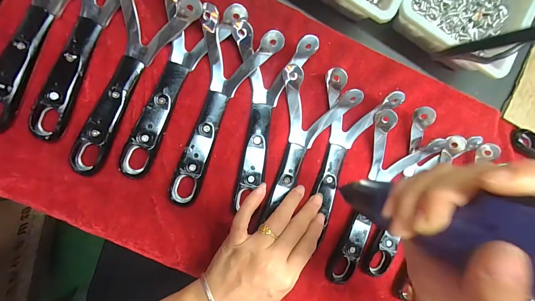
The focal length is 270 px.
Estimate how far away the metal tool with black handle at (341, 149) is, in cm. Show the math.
Edge pixels: (404, 95), (325, 225)
Real span ≈ 17.2 cm
Apparent span = √((404 - 325)² + (225 - 95)²) = 152 px
Depth = focal length × real span / apparent span = 270 × 17.2 / 152 = 30.6 cm
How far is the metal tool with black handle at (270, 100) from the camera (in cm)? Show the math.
Edge pixels: (237, 21), (237, 209)
Real span ≈ 20.1 cm
Apparent span = 209 - 21 = 188 px
Depth = focal length × real span / apparent span = 270 × 20.1 / 188 = 28.9 cm
